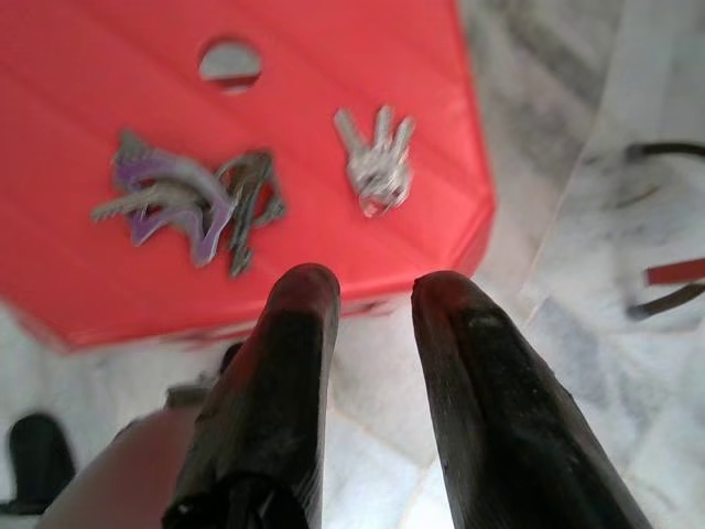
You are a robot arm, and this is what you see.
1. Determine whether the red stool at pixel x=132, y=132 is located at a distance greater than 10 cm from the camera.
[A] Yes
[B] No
[A]
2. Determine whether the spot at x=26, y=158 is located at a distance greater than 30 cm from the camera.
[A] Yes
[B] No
[B]
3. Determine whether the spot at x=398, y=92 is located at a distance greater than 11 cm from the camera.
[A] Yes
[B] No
[A]
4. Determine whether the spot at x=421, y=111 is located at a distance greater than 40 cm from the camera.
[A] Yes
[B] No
[B]
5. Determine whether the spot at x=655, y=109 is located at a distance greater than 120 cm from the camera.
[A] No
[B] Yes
[A]
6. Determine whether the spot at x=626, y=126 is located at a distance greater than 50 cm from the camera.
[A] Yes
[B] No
[A]
